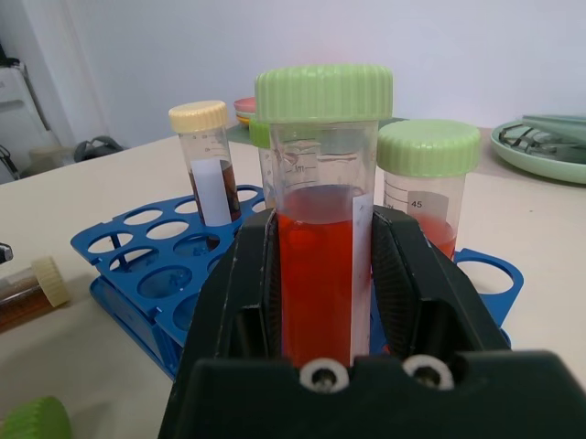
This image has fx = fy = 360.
Depth-wise, pixel (x=59, y=97) exceeds pixel (x=446, y=195) by one hundred eleven centimetres.
The distance between the lens and pixel (x=404, y=219) is ten centimetres.
Measured point to point, pixel (x=369, y=262) and pixel (x=158, y=236) are nineteen centimetres apart.
